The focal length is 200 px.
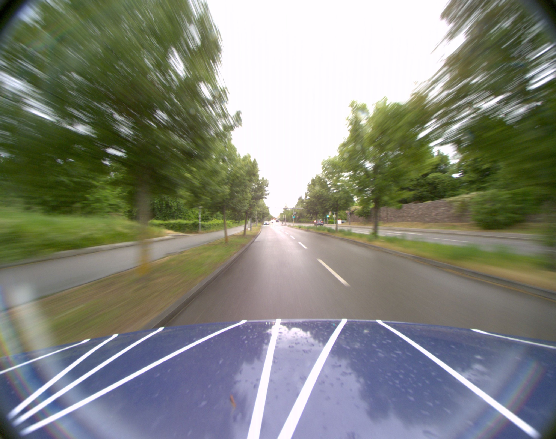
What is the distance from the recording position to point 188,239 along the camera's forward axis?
15448 millimetres

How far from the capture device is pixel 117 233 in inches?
421

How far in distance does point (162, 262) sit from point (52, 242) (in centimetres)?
426

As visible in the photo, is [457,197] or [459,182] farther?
[459,182]

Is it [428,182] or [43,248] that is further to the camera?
[428,182]

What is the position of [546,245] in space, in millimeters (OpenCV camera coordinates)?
(6255, 551, 4568)

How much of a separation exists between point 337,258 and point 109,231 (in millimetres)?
11754

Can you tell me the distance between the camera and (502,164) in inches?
183

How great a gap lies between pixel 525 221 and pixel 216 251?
24187 mm

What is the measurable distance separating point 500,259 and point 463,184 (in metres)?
26.8

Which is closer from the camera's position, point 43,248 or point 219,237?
point 43,248

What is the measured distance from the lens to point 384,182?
11.6 m

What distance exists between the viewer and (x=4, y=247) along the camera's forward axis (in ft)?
21.2

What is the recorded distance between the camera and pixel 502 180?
450 cm

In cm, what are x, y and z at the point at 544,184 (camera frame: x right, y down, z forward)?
(549, -76, 404)

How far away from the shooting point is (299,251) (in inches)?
403

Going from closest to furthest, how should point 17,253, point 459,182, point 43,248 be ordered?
point 17,253, point 43,248, point 459,182

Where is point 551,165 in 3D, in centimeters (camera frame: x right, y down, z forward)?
(556, -115, 398)

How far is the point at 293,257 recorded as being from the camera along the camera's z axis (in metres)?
8.81

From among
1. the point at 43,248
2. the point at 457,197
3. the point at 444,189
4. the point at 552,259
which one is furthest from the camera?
the point at 444,189

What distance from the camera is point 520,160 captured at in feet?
13.8

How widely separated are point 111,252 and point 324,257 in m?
9.99

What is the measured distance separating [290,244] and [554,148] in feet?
35.7
